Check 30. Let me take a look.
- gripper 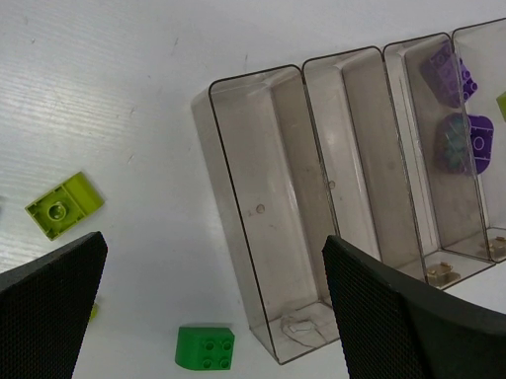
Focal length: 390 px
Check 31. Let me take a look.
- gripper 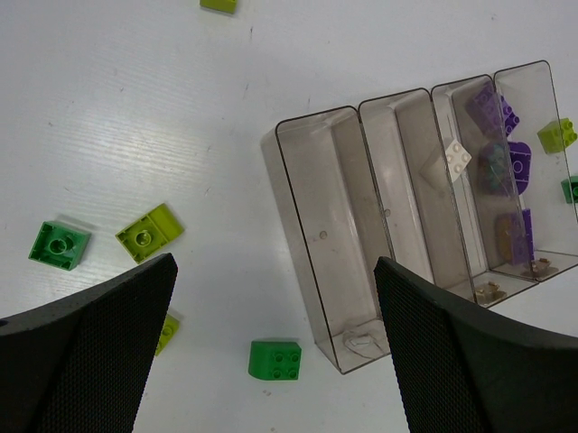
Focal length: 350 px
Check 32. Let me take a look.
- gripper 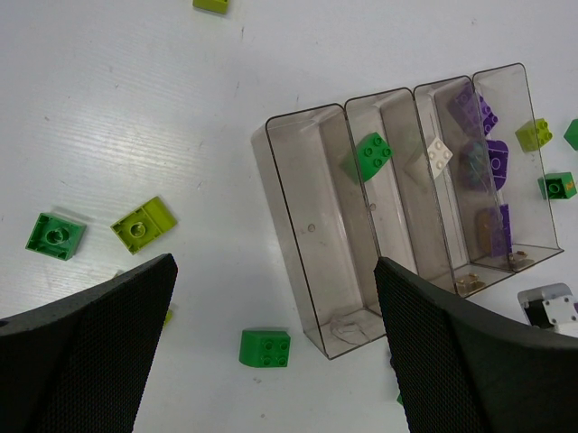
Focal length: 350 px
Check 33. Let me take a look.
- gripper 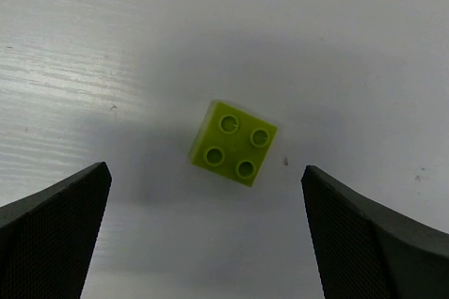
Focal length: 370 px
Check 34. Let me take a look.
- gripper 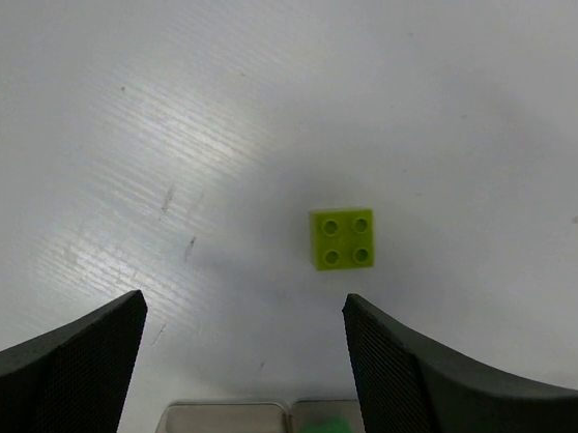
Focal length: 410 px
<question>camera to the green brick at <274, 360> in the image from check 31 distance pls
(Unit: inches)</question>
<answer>Somewhere near 13.2 in.</answer>
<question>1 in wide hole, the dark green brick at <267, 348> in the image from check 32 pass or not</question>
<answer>No</answer>
